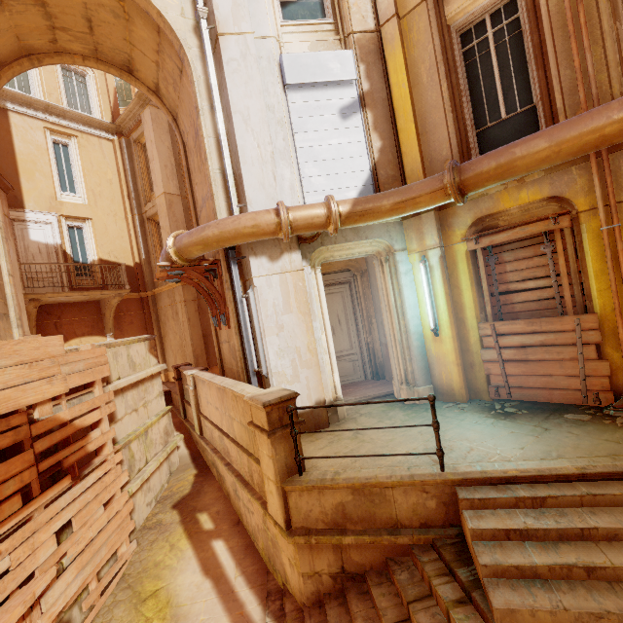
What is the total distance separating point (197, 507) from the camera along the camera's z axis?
723cm

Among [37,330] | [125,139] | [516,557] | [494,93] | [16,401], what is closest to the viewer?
[16,401]

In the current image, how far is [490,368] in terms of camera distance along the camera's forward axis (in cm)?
598

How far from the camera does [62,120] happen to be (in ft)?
45.6

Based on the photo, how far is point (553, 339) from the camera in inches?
208

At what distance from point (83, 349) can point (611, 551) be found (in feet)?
26.1

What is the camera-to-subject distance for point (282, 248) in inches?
238

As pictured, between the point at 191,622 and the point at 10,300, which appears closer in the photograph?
the point at 191,622

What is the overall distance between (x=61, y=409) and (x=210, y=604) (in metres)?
4.01

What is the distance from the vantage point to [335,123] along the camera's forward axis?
6.47m

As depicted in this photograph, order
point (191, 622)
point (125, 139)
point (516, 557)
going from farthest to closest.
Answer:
1. point (125, 139)
2. point (191, 622)
3. point (516, 557)

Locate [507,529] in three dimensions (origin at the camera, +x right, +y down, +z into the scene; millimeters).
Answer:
(2056, 2281, 3266)

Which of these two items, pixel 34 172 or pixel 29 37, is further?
pixel 34 172

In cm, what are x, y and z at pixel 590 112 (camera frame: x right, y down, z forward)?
(354, -252, 395)

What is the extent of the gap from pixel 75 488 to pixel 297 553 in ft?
12.0

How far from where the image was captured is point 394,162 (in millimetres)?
6617

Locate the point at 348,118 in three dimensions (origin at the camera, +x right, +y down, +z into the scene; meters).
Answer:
(0.76, -4.04, 6.51)

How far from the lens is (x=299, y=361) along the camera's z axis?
19.9 feet

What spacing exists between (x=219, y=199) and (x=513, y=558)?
691 cm

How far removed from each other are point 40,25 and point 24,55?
861 mm

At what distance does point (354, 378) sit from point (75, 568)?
22.5ft

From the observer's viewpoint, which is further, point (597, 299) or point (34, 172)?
point (34, 172)

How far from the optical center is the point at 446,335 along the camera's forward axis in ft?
20.6
